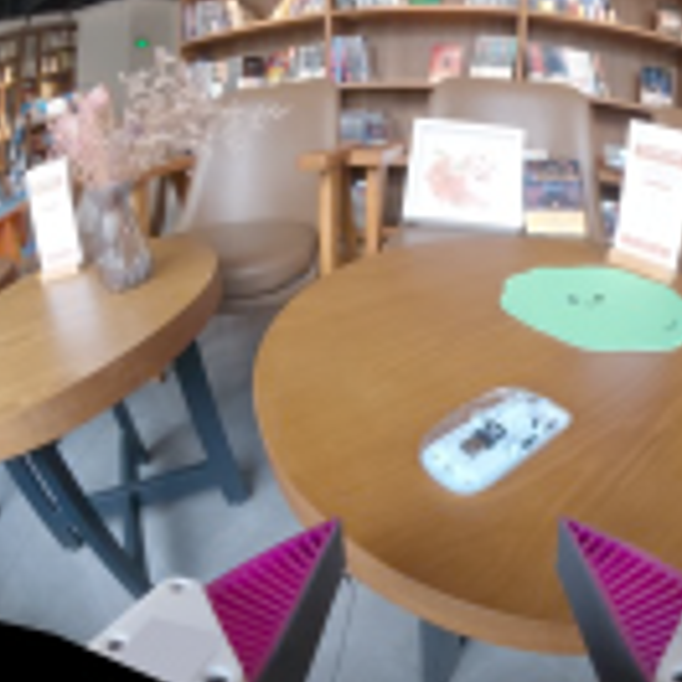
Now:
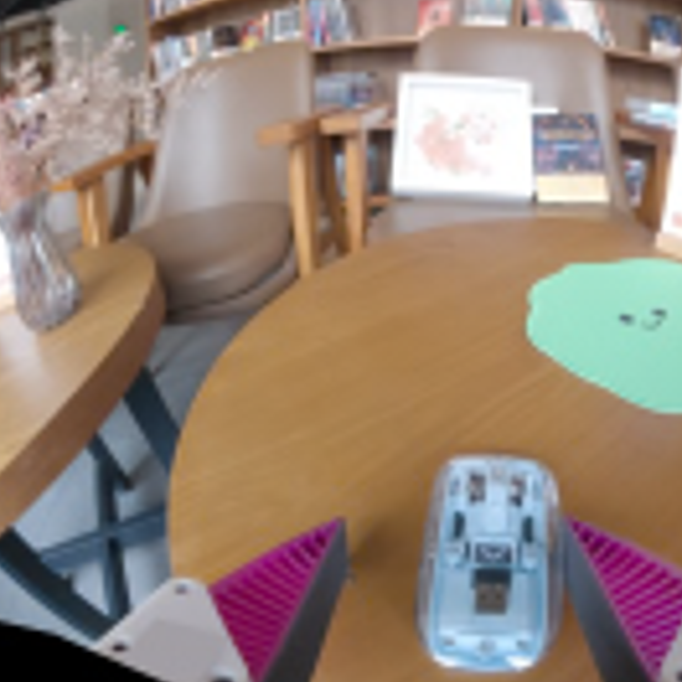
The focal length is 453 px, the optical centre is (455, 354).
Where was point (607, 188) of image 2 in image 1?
[585, 223]
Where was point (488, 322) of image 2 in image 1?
[473, 297]
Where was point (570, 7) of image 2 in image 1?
[569, 59]
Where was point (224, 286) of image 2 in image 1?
[260, 283]
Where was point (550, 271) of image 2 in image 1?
[522, 270]
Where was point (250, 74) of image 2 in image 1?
[284, 104]
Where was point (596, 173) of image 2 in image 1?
[576, 209]
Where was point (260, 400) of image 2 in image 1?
[317, 330]
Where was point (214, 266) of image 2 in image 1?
[252, 265]
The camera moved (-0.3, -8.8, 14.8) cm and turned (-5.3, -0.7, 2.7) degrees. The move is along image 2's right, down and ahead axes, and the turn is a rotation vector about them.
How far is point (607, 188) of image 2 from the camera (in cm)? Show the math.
Match in image 1: (585, 223)
Lens distortion: too large to triangulate
Depth by eye ≈ 88.6 cm
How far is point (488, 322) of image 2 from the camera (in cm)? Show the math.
Match in image 1: (473, 297)
Lens distortion: small
Corrected for the turn = (473, 297) rotated by (5.3, 0.7, -2.7) degrees = (475, 253)
Parallax in y = 253 - 322 = -69 px
Pixels from centre = 253 - 354 = -101 px
Depth = (focal length · move down - pixels from centre · move ahead) / parallax = (453 · (-8.8) - (-101) · 14.8) / (-69) = (-3986.4 - (-1494.8)) / (-69) = -2491.6 / (-69) = 36.1 cm
